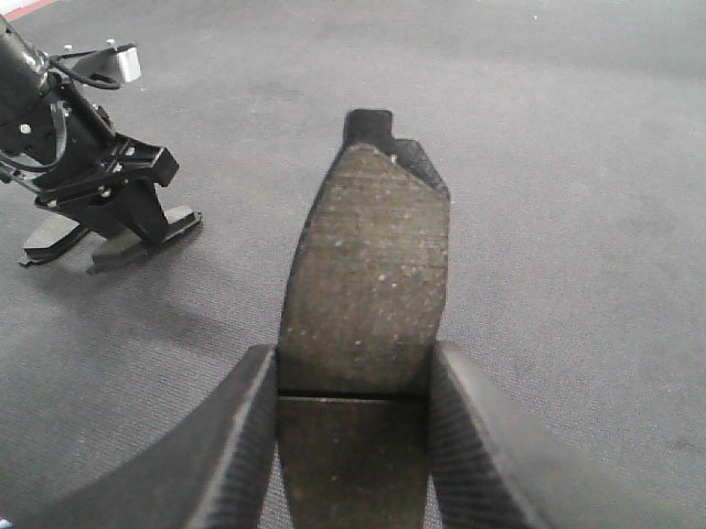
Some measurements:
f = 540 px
Q: Where along the depth axis is the spot at (172, 509), counting from the camera?
(A) 62mm
(B) 41mm
(C) 27mm
A: (A)
Q: How much further away from here is the spot at (256, 72) than the spot at (170, 493)?
(A) 669mm
(B) 1175mm
A: (A)
Q: I want to know how far the spot at (175, 455) is from the camera.
(A) 17mm
(B) 8mm
(C) 35mm
(D) 75mm
A: (D)
Q: Compute the depth of the spot at (683, 67) in camera coordinates.
(A) 1077mm
(B) 719mm
A: (B)
Q: i need the depth for the spot at (405, 475)
(A) 118mm
(B) 61mm
A: (A)
Q: What's the 3D distance the spot at (683, 67) to the spot at (405, 475)?
(A) 788mm
(B) 1185mm
A: (A)
